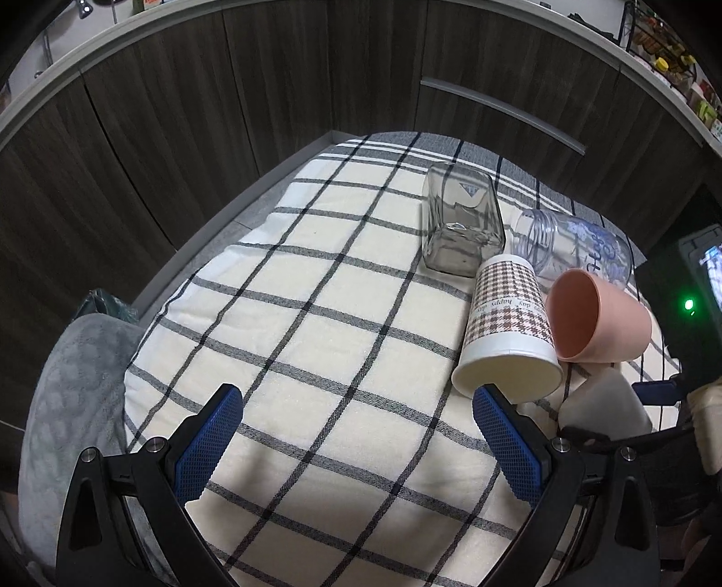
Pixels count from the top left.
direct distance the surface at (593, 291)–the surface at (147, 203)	89.2cm.
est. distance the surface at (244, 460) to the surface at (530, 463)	17.0cm.
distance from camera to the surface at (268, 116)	77.8cm.
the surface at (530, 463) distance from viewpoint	5.7cm.
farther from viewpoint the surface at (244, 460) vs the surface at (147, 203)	The surface at (147, 203).
